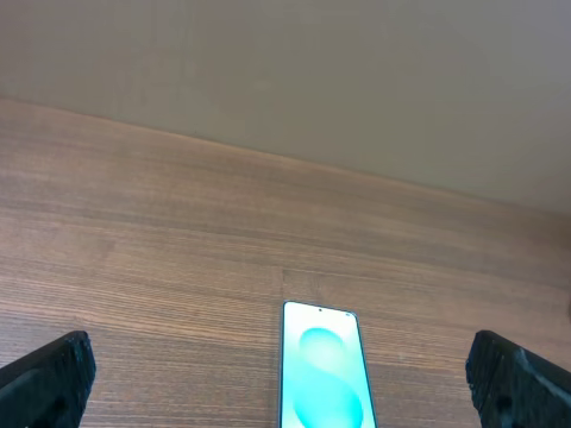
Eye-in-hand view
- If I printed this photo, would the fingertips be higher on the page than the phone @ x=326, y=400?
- Yes.
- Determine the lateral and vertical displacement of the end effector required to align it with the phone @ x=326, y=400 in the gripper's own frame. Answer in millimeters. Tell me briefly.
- Move the gripper 31 mm right and 168 mm down.
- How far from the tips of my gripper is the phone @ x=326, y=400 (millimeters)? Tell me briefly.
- 207 mm, roughly.
